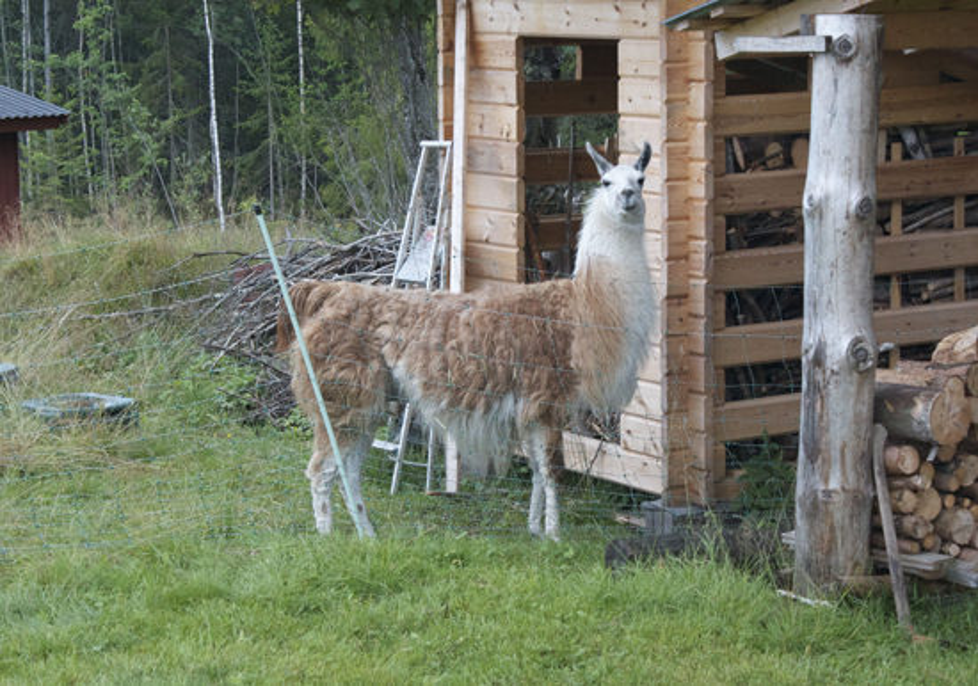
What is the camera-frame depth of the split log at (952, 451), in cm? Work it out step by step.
Edges: (936, 455), (975, 448)
Physical size parallel to the image plane: about 17.4 cm
Size in the image = sqrt((975 - 936)^2 + (455 - 448)^2) = 40 px
Focal length: about 2090 px
Distance = focal length * physical size / size in the image = 2090 * 17.4 / 40 = 909.1 cm
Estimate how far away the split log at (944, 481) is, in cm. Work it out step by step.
Edges: (932, 483), (960, 483)
Physical size parallel to the image plane: about 12.5 cm
Size in the image = 960 - 932 = 28 px
Distance = focal length * physical size / size in the image = 2090 * 12.5 / 28 = 933.0 cm
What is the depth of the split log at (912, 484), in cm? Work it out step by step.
Edges: (887, 483), (931, 483)
Physical size parallel to the image plane: about 19.2 cm
Size in the image = 931 - 887 = 44 px
Distance = focal length * physical size / size in the image = 2090 * 19.2 / 44 = 912.0 cm
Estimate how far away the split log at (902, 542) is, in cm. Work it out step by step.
Edges: (869, 537), (921, 551)
Physical size parallel to the image plane: about 23.3 cm
Size in the image = sqrt((921 - 869)^2 + (551 - 537)^2) = 54 px
Distance = focal length * physical size / size in the image = 2090 * 23.3 / 54 = 901.8 cm
